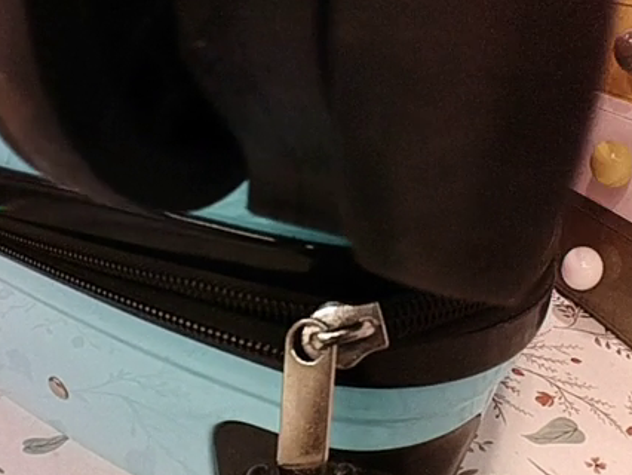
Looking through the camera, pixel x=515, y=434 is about 0.22 m away.
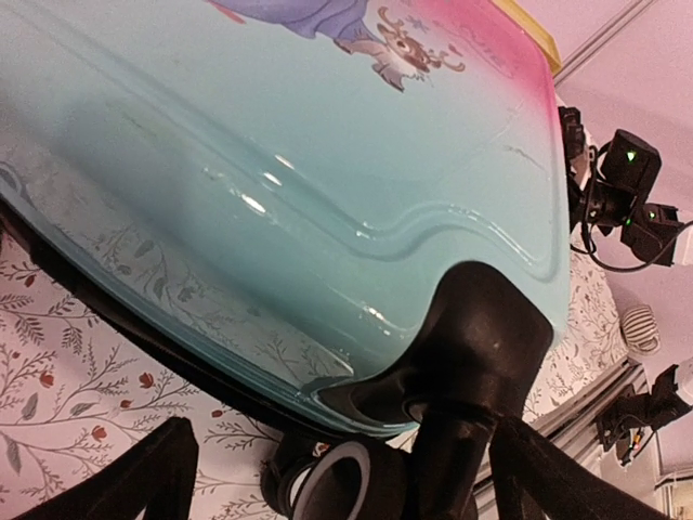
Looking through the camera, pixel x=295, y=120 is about 0.10 m away.
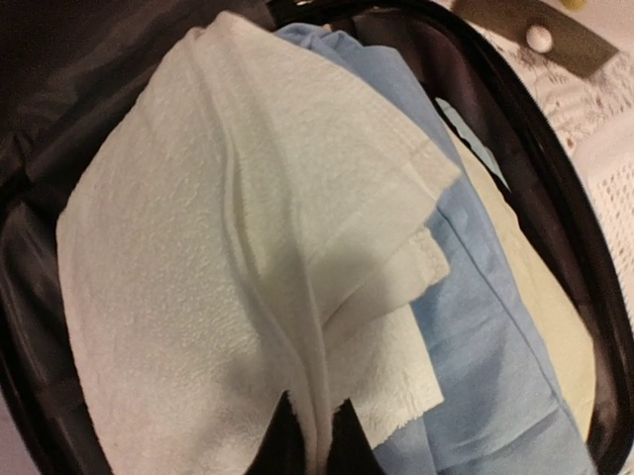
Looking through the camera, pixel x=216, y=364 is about 0.11 m away.
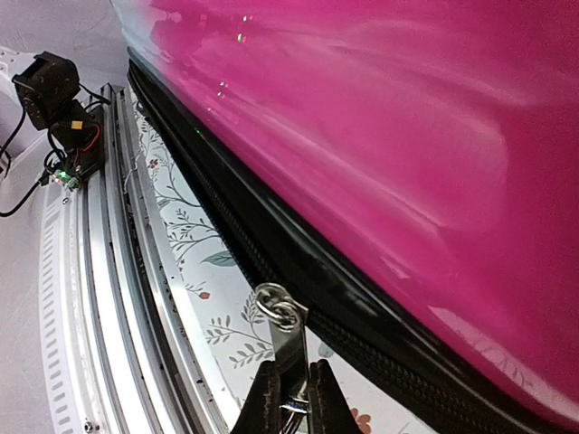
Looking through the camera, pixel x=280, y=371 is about 0.08 m away.
